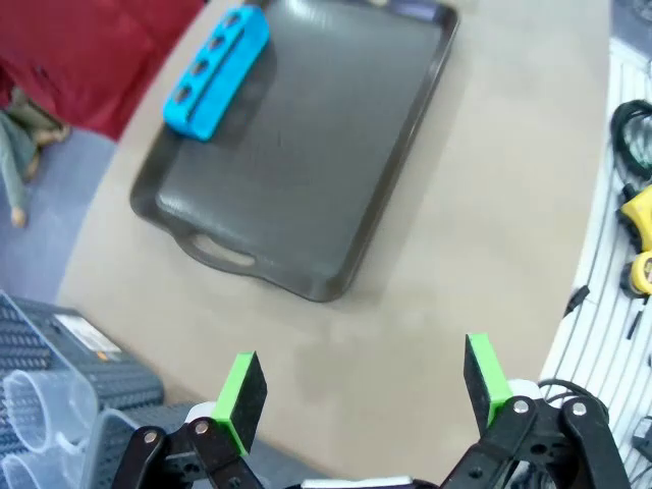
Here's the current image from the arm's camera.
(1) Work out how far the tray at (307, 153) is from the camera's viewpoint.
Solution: 39.5 cm.
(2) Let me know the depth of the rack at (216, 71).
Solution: 38.1 cm.
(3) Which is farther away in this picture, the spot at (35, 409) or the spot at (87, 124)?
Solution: The spot at (87, 124).
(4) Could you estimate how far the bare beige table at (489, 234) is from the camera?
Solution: 35.4 cm.
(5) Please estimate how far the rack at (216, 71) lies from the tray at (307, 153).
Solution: 14.7 cm.
